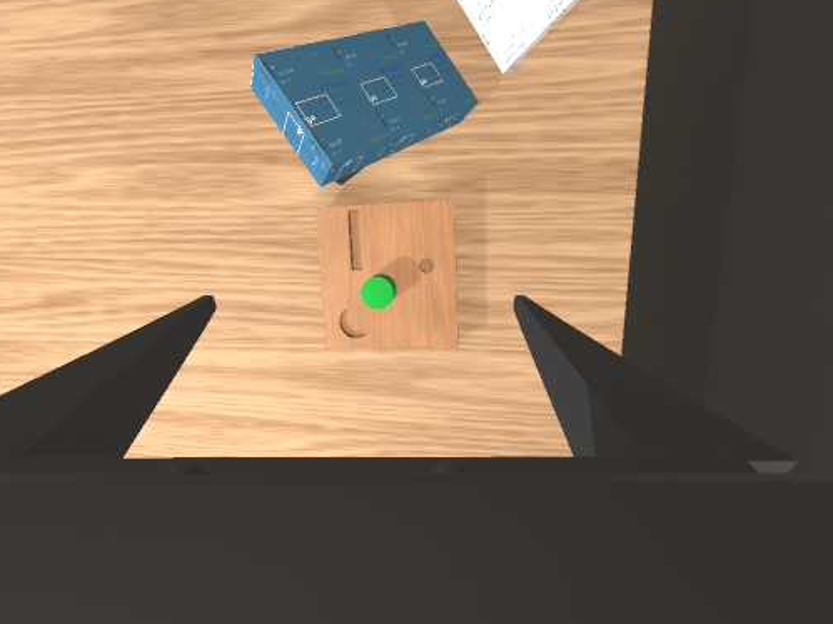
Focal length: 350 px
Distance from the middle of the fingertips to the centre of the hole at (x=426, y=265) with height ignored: 1.5 cm
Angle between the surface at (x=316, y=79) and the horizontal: 40 deg
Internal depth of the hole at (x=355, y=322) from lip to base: 0.9 cm
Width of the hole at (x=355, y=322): 3.8 cm
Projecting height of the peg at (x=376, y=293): 3.1 cm
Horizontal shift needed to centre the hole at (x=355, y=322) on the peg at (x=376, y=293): 5.0 cm
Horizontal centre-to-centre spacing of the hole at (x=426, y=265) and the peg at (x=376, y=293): 5.8 cm
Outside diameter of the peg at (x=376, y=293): 3.5 cm
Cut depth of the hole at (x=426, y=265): 1.3 cm
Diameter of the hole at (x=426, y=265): 1.7 cm
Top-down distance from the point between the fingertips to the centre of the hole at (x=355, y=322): 10.4 cm
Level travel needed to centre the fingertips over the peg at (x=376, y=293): 5.5 cm
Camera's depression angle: 78 deg
